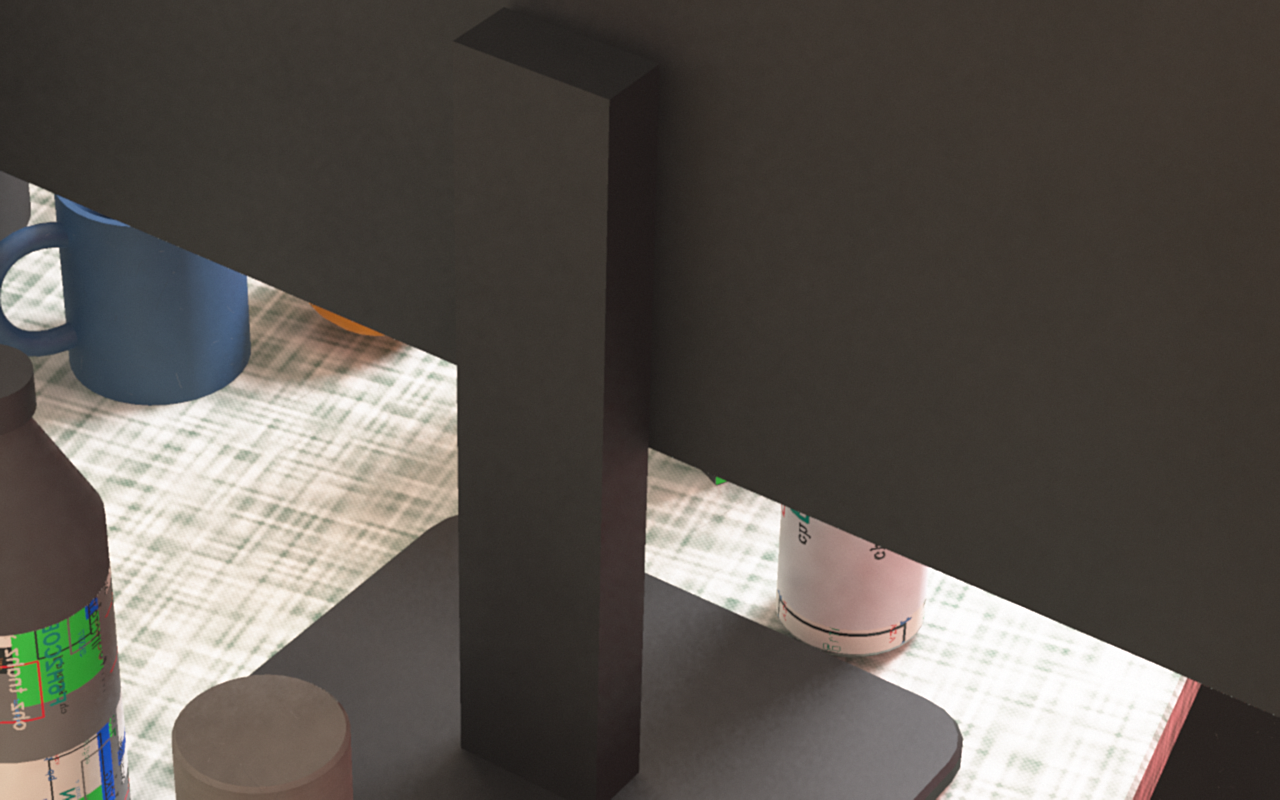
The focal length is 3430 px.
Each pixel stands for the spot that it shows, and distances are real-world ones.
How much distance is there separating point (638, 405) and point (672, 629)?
173 mm

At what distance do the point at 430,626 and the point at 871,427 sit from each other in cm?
25.0

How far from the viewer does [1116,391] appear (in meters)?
0.94

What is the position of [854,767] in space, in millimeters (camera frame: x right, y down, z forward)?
(71, 122, 1140)

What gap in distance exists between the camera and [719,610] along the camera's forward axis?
1206 millimetres

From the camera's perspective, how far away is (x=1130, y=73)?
887 millimetres

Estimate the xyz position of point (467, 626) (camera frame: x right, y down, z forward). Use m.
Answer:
(-0.056, 0.073, 1.111)

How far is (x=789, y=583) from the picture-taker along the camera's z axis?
3.918ft

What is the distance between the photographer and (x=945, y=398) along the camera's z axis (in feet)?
3.21

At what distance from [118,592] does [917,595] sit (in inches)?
11.17

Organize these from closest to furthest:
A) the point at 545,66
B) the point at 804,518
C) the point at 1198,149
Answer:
the point at 1198,149 < the point at 545,66 < the point at 804,518

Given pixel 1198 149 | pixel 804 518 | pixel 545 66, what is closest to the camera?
pixel 1198 149

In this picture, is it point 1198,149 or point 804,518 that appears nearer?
point 1198,149

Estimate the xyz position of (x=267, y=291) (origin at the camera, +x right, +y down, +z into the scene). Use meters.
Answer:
(-0.150, -0.044, 1.379)

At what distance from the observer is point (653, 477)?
4.213 feet

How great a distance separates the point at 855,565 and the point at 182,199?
0.850 feet

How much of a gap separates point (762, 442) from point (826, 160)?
106mm

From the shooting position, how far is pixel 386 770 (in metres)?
1.13

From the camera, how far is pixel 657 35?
3.201 ft

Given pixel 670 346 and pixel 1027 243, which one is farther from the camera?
pixel 670 346

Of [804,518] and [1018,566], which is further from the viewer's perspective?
[804,518]

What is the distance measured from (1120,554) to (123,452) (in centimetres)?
46.1

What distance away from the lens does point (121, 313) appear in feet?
4.23
